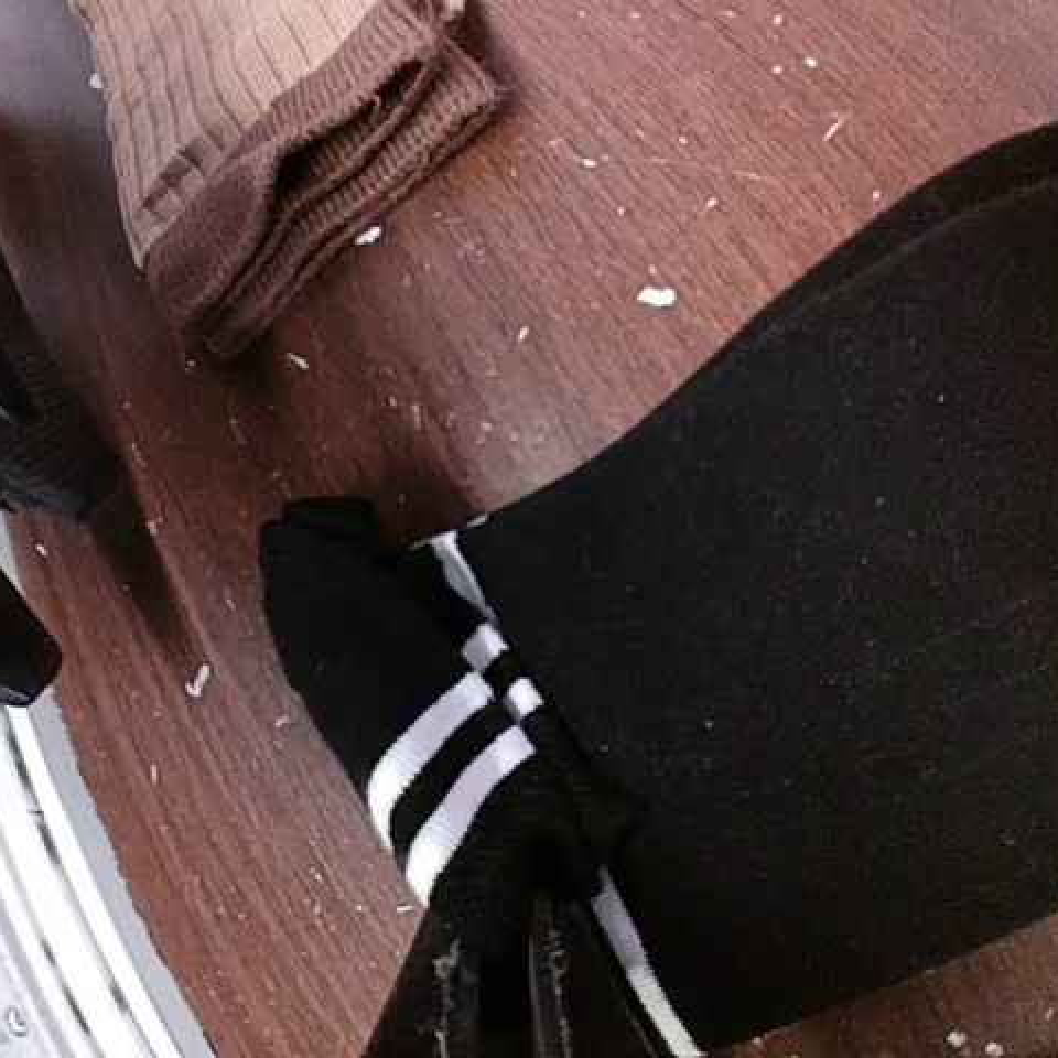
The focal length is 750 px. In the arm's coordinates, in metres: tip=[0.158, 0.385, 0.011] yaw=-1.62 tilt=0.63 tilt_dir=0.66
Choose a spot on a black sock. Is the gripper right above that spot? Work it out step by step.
Black sock: pixel (840, 673)
Where the gripper would land: (526, 907)
Error right in the picture ≈ 0.042 m
Error up in the picture ≈ 0.037 m
Picture right, in the arm's axes = (cos(yaw), sin(yaw)) = (cos(-1.62), sin(-1.62)) = (-0.049, -0.999)
Picture up, in the arm's axes = (-sin(yaw), cos(yaw)) = (0.999, -0.049)
Move = error right × picture right + error up × picture up = 0.042 × (-0.049, -0.999) + 0.037 × (0.999, -0.049) = (0.035, -0.044) m
New position = tip + move = (0.158, 0.385) + (0.035, -0.044) = (0.193, 0.341) m
Distance to move = √(0.035² + (-0.044)²) = 0.056 m
Lined up (within 0.02 m)? 0.056 ≥ 0.02, so no
